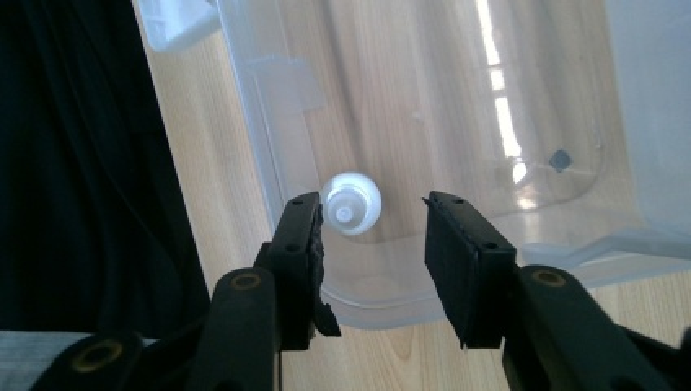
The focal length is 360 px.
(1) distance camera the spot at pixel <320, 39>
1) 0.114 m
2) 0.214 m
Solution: 2
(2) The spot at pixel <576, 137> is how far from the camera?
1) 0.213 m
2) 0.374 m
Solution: 1
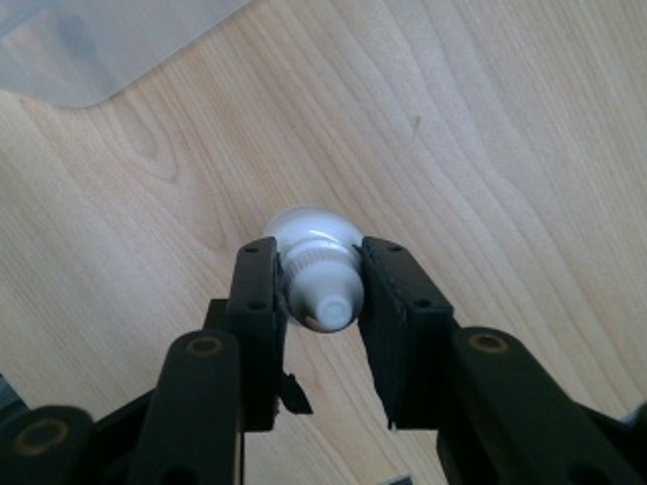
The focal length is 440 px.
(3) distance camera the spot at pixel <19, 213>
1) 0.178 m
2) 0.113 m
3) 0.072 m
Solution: 1
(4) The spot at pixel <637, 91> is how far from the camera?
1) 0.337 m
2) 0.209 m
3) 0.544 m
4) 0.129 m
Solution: 2
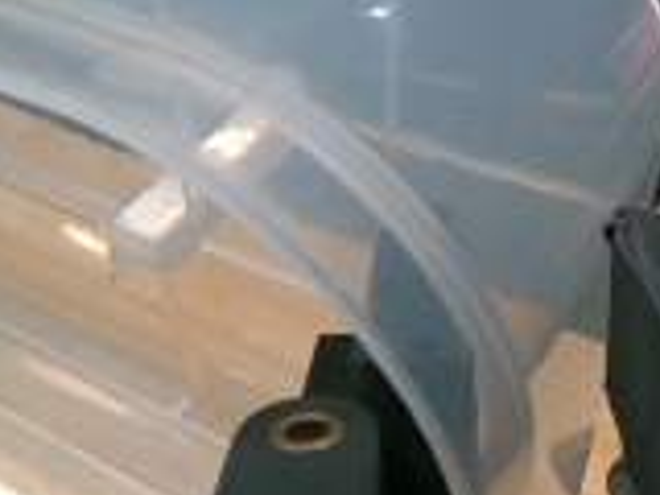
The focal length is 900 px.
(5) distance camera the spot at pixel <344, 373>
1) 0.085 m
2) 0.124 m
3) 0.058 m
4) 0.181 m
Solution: 1
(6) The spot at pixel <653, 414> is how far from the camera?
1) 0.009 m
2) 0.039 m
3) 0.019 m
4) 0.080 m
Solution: 4
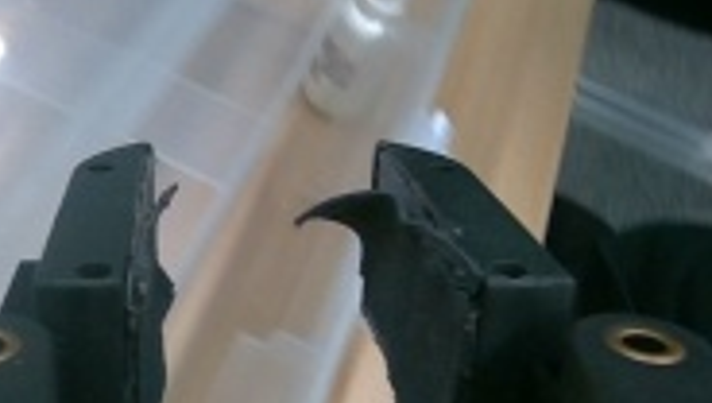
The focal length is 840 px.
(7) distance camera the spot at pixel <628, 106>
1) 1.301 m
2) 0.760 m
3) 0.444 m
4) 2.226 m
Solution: 1
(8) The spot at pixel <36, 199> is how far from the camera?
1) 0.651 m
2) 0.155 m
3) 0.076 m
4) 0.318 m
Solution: 4
